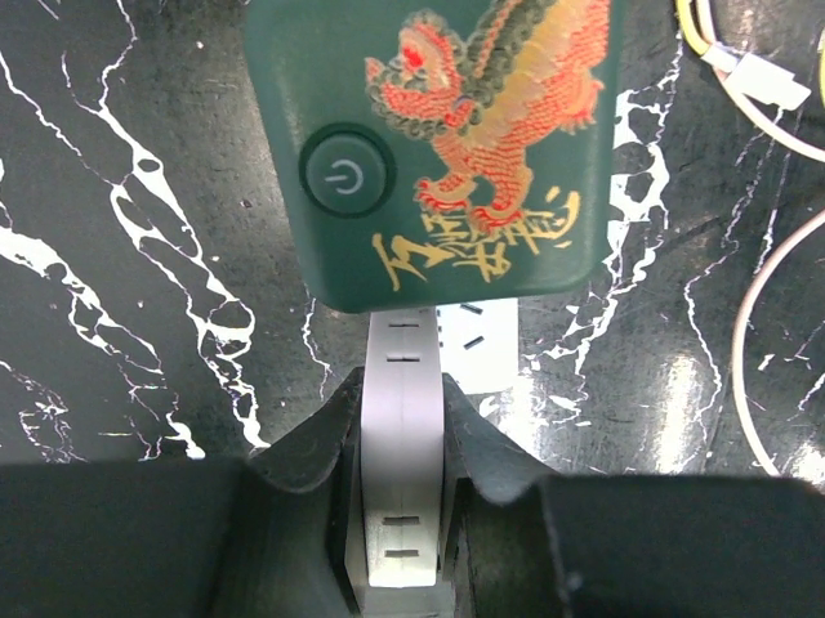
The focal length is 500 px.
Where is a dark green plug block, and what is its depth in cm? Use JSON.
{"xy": [440, 131], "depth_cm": 7.7}
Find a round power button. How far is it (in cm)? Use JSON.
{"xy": [344, 173], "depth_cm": 7.9}
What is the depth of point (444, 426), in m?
0.098
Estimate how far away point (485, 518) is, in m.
0.058
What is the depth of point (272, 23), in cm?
7.1
